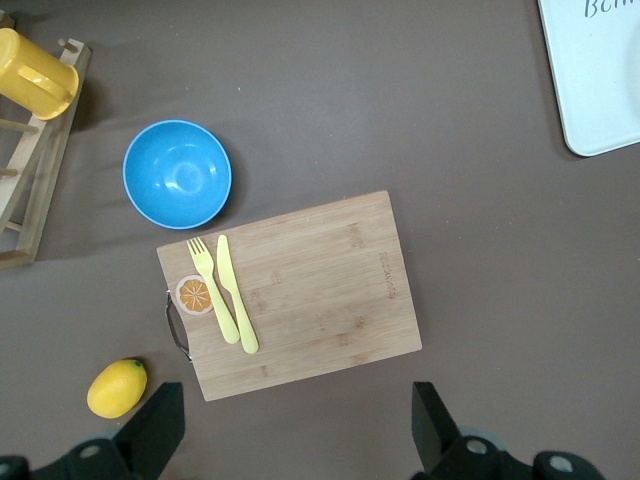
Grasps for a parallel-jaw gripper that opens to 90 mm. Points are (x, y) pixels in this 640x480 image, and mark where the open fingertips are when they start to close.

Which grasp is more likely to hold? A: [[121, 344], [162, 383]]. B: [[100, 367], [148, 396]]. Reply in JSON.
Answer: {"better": "B", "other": "slips"}

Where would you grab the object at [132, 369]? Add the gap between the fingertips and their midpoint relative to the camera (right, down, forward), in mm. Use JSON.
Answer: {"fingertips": [[99, 365], [144, 404]], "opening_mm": 85, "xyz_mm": [-288, 202, 551]}

